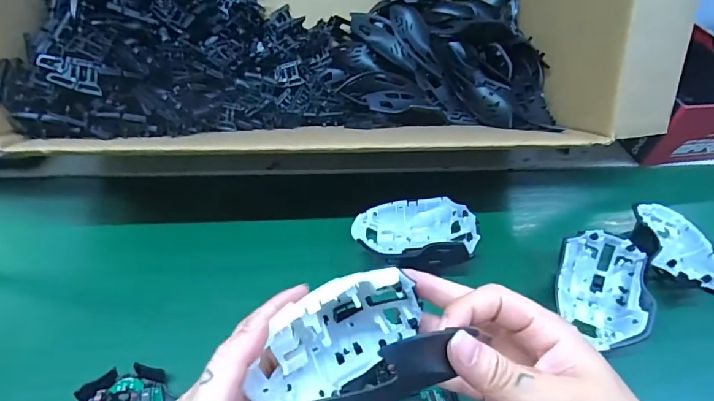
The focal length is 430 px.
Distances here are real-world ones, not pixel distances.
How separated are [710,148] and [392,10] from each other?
43.4 cm

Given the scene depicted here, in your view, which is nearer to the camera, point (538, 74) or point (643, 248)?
point (643, 248)

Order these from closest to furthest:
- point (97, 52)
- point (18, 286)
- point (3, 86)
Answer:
point (3, 86), point (97, 52), point (18, 286)

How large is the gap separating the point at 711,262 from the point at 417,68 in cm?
34.9

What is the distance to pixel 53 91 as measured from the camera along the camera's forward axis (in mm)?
344

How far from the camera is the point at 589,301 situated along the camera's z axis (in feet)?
1.280

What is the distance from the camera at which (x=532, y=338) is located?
0.757ft

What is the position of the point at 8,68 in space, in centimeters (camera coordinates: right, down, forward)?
(-26.8, -10.1, 32.9)

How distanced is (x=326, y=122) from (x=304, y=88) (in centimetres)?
4.5

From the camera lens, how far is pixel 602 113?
388 millimetres

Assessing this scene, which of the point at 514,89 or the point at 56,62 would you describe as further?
the point at 514,89

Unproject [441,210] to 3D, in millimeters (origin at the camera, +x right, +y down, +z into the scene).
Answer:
(84, 10, 424)

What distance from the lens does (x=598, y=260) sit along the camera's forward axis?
0.407 m

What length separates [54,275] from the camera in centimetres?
47.2

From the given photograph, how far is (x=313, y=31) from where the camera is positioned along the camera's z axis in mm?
498

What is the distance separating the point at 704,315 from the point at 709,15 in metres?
0.607

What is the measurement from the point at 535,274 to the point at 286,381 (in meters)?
0.251

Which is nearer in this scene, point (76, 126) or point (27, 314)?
point (76, 126)

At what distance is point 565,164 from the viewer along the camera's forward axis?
1.808ft

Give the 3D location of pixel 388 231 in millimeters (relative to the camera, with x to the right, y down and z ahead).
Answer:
(31, 30, 416)

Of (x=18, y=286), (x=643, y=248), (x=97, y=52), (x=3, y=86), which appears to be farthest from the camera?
(x=18, y=286)

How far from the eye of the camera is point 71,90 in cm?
34.4

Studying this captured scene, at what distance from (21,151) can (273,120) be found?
0.209 meters
